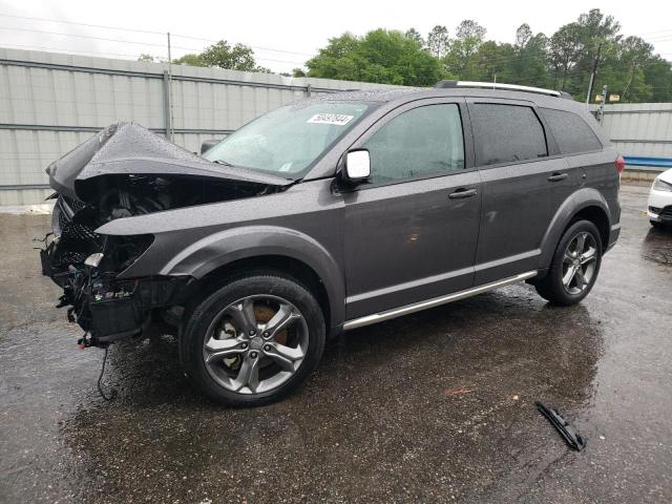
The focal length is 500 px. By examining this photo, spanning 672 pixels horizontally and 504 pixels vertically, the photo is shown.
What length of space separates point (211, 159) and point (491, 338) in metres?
2.51

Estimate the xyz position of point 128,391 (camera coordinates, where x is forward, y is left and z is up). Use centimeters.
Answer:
(293, 122, -82)

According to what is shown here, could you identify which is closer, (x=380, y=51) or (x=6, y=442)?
(x=6, y=442)

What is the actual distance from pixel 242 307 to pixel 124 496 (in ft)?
3.27

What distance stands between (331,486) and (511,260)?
2.35 meters

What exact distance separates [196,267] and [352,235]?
3.06 feet

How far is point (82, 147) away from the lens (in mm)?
3135

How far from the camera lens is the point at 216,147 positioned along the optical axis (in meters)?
3.90

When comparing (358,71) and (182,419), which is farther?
(358,71)

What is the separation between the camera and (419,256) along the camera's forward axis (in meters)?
3.24

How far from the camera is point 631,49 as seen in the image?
251ft

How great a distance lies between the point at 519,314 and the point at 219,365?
277 cm

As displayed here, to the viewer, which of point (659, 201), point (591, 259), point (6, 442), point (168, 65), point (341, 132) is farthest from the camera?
point (168, 65)

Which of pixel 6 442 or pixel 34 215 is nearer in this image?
pixel 6 442

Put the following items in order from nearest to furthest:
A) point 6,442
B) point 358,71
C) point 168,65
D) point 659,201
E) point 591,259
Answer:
point 6,442, point 591,259, point 659,201, point 168,65, point 358,71

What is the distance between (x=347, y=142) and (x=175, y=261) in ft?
4.03

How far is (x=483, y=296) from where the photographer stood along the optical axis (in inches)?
190

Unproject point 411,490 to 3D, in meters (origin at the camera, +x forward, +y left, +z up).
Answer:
(2.18, -0.33, -1.05)

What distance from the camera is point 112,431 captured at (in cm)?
256

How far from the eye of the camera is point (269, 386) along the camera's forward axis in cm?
280

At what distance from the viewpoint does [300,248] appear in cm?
273

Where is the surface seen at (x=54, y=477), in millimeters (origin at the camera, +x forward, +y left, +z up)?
(2199, 1249, -998)

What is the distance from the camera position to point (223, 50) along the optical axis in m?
71.4
